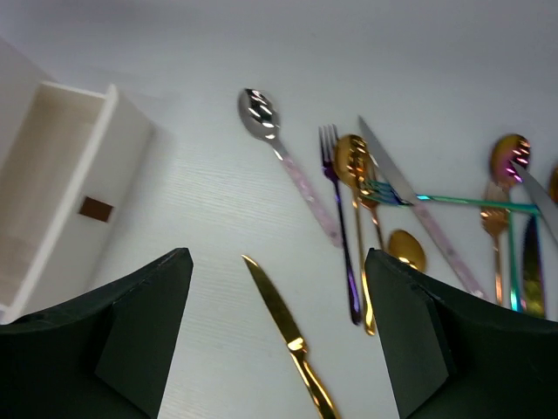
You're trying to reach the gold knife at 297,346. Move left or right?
right
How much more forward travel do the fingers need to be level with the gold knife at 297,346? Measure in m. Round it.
0.04
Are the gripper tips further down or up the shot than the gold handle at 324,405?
up
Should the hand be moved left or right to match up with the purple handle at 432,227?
right
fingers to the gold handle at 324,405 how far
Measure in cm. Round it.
25
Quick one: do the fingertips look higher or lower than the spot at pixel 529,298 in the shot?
higher
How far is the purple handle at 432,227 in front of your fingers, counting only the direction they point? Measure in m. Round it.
0.14
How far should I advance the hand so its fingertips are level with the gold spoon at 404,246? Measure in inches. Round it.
5
